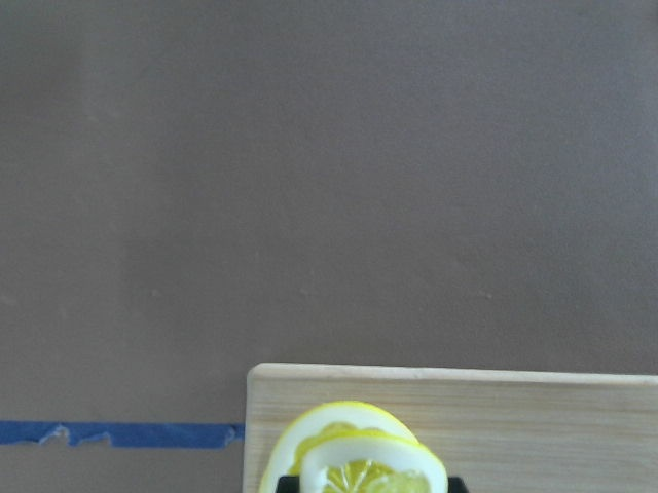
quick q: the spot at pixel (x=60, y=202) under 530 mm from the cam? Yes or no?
Yes
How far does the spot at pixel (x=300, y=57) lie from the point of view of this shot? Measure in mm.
218 mm
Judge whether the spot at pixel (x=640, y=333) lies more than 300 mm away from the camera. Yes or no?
No
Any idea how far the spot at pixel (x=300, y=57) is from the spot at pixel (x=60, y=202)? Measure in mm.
131 mm
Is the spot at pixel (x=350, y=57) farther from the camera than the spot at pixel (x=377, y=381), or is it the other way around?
The spot at pixel (x=350, y=57)
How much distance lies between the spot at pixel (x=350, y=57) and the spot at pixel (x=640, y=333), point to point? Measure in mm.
169 mm
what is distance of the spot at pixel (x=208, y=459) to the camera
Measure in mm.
200 mm
